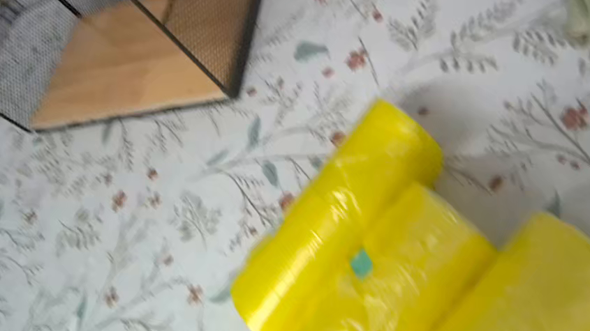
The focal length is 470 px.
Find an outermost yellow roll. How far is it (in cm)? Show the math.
Pixel: (387, 157)
Endpoints: (247, 324), (418, 125)
Apparent size = √((418 - 247)² + (324 - 125)²) = 262 px
Actual size ≈ 13.4 cm
Distance = focal length × actual size / apparent size = 470 × 13.4 / 262 = 24.0 cm
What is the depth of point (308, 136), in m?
0.341
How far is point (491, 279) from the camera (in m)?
0.197
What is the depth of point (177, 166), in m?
0.403
